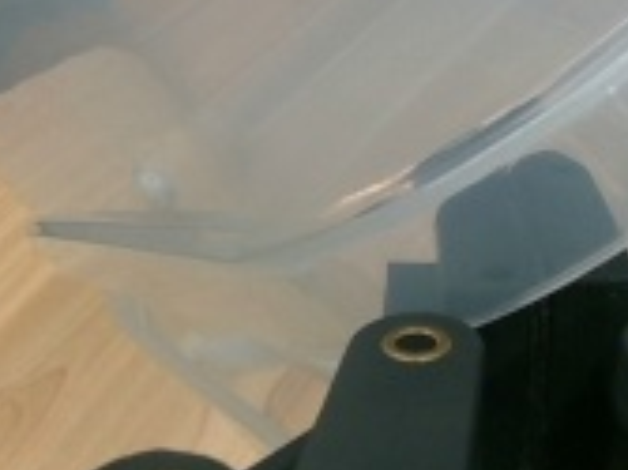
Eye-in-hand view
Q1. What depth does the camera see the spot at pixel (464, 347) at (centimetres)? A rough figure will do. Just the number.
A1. 8

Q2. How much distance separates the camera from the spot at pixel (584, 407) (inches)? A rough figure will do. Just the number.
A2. 4

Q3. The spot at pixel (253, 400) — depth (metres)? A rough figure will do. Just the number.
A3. 0.30

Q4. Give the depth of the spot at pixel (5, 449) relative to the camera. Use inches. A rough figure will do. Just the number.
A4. 12

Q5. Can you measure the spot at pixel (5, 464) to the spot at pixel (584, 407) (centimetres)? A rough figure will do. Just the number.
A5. 27

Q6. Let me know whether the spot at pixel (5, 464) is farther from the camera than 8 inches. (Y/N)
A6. Y

